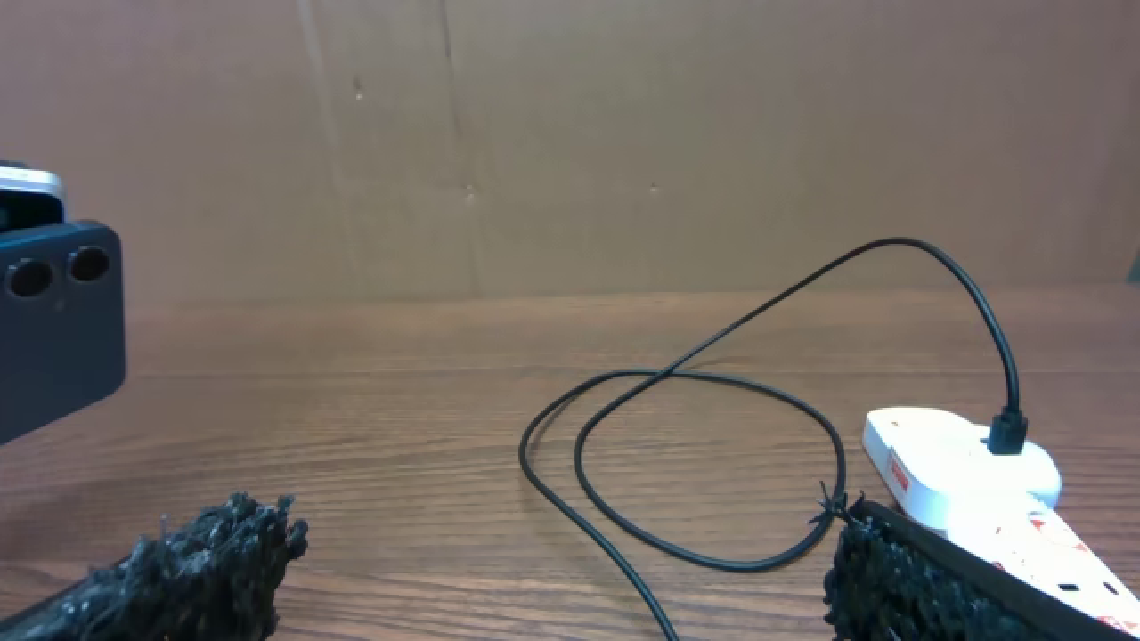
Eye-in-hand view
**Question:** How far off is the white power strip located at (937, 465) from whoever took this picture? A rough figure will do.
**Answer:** 30 centimeters

